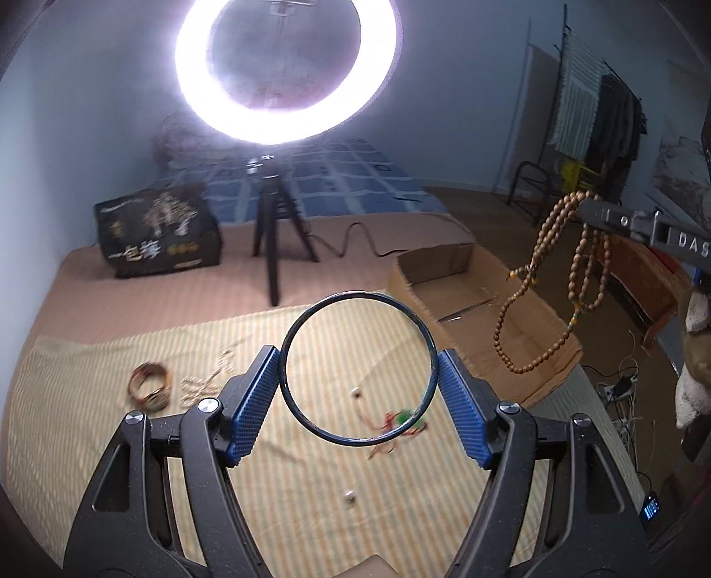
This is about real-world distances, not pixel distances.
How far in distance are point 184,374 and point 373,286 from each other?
0.978ft

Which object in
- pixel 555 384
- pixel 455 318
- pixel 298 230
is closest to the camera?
pixel 555 384

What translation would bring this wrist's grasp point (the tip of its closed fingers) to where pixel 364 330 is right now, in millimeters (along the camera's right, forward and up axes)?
(11, 222, -30)

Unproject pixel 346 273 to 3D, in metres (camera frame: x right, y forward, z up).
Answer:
(-0.016, 0.446, 0.012)

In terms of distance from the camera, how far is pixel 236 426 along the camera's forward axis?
6.5 centimetres

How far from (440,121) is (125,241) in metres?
1.795

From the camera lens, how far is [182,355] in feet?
0.935

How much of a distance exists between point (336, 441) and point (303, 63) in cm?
33.1

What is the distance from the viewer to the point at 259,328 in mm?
337

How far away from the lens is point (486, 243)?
1.267 m

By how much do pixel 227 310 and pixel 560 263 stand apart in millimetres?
1573

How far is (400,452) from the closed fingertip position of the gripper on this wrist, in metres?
0.174

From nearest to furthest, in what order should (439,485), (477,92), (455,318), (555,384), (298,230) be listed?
(439,485), (555,384), (455,318), (298,230), (477,92)

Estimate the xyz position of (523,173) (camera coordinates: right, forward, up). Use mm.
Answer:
(1298, 1732, 837)

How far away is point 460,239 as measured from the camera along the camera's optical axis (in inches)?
22.77

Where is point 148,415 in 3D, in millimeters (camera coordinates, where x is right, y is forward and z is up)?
(-235, 215, -152)

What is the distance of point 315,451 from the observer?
8.89 inches

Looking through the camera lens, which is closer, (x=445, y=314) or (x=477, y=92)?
(x=445, y=314)

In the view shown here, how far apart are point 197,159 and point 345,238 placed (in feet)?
2.691

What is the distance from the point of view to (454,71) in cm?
129.5

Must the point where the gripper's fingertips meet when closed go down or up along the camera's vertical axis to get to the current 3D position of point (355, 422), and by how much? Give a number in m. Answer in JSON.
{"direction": "down", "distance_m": 0.109}

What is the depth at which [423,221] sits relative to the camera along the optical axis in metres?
0.614

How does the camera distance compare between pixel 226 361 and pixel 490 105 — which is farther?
pixel 490 105

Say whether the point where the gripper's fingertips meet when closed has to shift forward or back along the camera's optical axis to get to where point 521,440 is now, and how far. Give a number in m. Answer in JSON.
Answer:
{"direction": "back", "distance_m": 0.075}

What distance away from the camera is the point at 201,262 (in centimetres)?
41.4

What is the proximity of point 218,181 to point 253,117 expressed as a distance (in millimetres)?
610

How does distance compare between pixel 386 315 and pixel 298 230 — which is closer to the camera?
pixel 386 315
